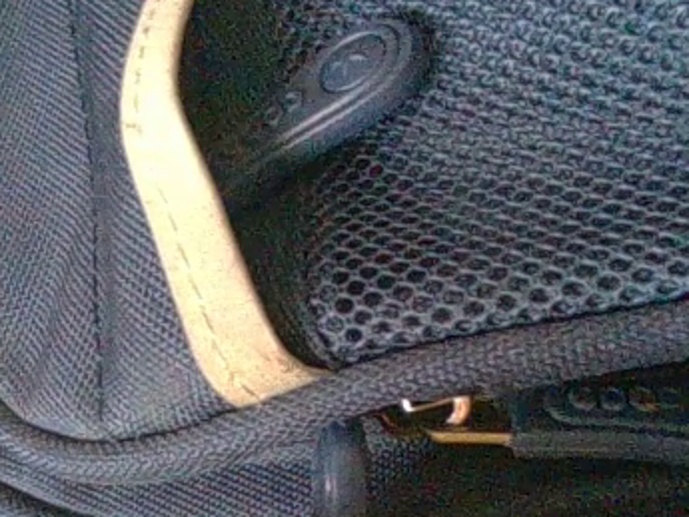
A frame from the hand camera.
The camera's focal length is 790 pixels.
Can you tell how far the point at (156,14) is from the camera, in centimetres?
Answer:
9.6 cm
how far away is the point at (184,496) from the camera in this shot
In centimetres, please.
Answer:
10.4 cm
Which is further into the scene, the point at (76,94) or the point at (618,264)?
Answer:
the point at (76,94)
